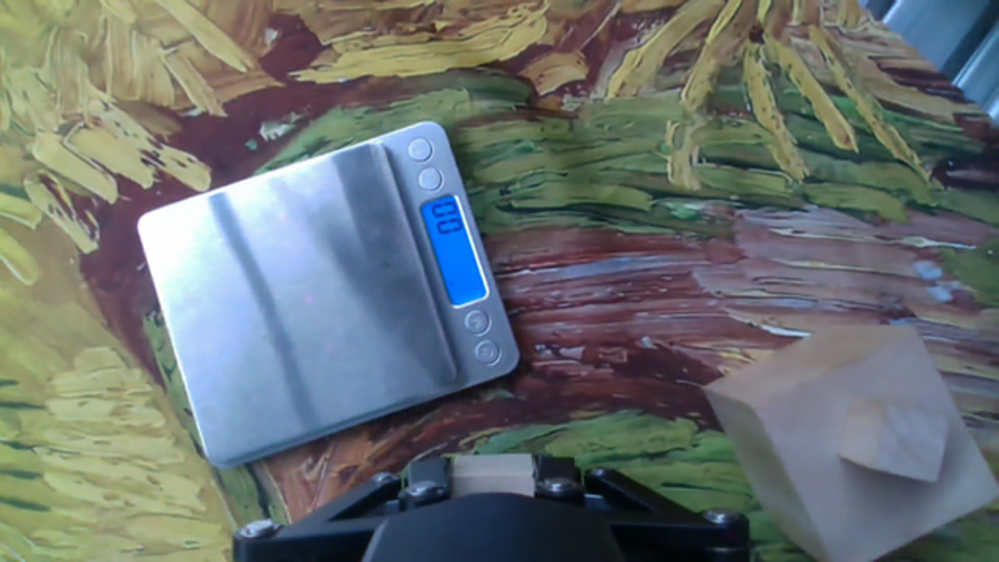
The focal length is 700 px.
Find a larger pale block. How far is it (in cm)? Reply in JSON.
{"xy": [851, 436], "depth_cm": 21.3}
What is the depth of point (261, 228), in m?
0.274
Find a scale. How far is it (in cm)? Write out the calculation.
Position in the image: (297, 297)
Opposite edges: (171, 345), (481, 243)
Apparent size = √((481 − 171)² + (345 − 243)²) = 326 px
Real size ≈ 12.5 cm
Depth = focal length × real size / apparent size = 700 × 12.5 / 326 = 26.8 cm
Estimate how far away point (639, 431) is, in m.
0.279
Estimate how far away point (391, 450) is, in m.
0.279
